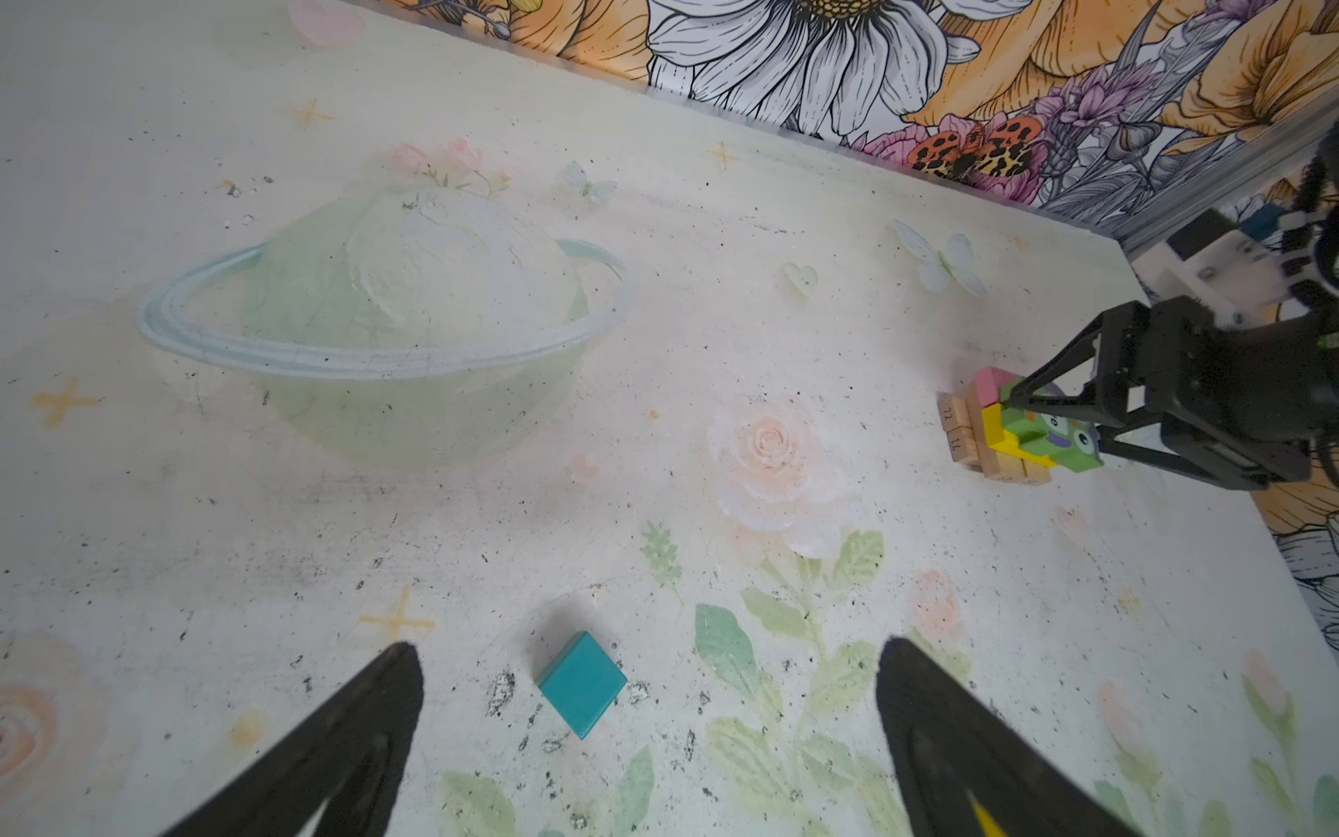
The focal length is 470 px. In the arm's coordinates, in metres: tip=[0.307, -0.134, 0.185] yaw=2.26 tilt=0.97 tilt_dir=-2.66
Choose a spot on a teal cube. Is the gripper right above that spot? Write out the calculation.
Teal cube: pixel (583, 681)
Going straight down, the gripper lands at: (557, 668)
Gap right in the picture: about 0.013 m
Gap up in the picture: about -0.005 m
Picture right, in the arm's axes = (cos(yaw), sin(yaw)) = (cos(2.26), sin(2.26)) = (-0.636, 0.772)
Picture up, in the arm's axes = (-sin(yaw), cos(yaw)) = (-0.772, -0.636)
Move = gap right * picture right + gap up * picture up = 0.013 * (-0.636, 0.772) + (-0.005) * (-0.772, -0.636) = (-0.004, 0.013) m
New position = tip + move = (0.307, -0.134) + (-0.004, 0.013) = (0.303, -0.121) m
Distance to move = sqrt((-0.004)^2 + 0.013^2) = 0.014 m
Lined up (within 0.02 m)? 0.014 < 0.02, so yes
